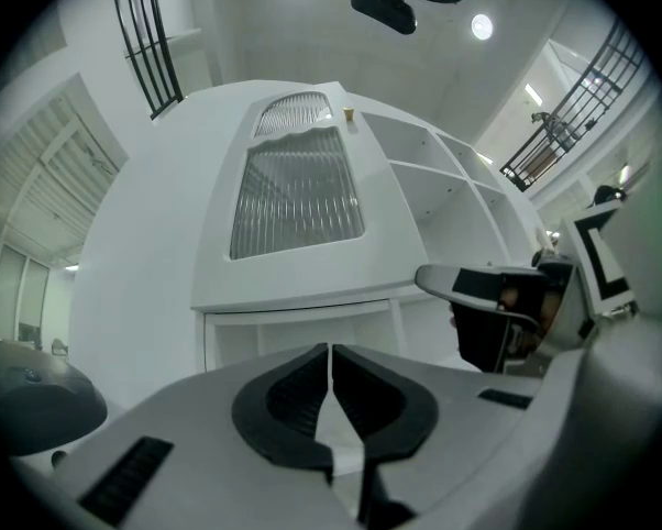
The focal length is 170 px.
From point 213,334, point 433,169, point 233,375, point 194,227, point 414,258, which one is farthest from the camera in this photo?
point 194,227

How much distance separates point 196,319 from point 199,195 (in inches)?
23.29

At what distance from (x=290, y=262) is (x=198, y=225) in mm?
524

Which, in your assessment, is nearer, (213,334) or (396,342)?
(213,334)

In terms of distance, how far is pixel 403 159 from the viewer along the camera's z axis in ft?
2.222

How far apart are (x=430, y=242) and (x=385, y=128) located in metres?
0.498

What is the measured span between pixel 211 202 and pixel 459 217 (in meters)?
0.696

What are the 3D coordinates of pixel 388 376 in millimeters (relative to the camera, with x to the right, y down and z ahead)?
(26, 50, 65)

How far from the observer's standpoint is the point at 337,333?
1.413ft

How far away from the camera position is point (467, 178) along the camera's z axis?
1.410 feet

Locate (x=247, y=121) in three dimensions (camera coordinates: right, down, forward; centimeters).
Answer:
(-22.9, -39.8, 34.2)

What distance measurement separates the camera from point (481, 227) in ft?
1.333

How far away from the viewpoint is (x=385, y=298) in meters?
0.242

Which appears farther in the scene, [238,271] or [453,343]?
[453,343]

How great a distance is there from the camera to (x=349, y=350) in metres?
0.096

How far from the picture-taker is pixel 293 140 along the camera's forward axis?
284 mm

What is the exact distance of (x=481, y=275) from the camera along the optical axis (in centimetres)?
9.5

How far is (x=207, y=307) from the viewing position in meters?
0.184

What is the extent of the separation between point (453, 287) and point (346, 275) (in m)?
0.101

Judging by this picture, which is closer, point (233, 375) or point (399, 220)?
point (233, 375)

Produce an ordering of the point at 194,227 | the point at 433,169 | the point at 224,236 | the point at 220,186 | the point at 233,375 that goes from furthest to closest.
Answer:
the point at 194,227 → the point at 433,169 → the point at 220,186 → the point at 224,236 → the point at 233,375

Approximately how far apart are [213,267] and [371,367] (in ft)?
0.738

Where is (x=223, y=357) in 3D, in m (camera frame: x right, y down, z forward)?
(-0.158, 0.139, 0.202)
